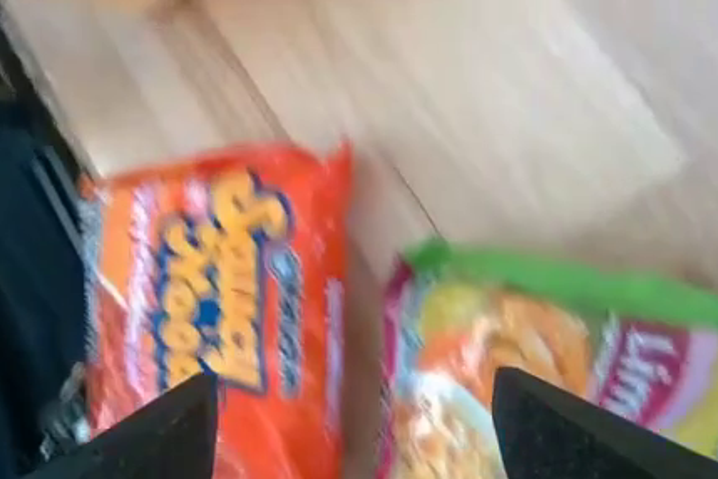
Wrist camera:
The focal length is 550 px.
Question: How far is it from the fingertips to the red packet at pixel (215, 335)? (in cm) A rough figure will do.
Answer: 10 cm.

